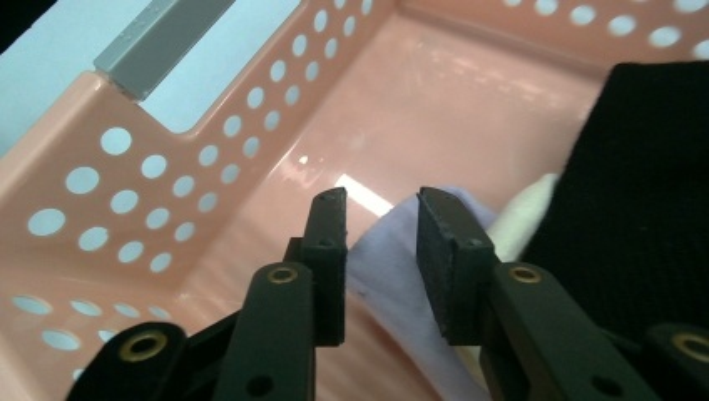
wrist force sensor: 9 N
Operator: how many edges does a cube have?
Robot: a cube has 12 edges.
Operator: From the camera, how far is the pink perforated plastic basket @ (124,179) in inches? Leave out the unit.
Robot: 4.6
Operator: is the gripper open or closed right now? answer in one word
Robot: open
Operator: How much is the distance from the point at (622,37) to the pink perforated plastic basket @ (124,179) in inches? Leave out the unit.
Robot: 7.6
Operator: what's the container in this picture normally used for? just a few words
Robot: storing or carrying things
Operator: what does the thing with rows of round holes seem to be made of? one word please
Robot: plastic
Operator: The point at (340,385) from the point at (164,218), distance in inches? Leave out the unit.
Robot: 3.5
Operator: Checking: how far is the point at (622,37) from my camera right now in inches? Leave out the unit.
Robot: 5.7
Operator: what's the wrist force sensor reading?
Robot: the wrist force sensor reads 9 N.
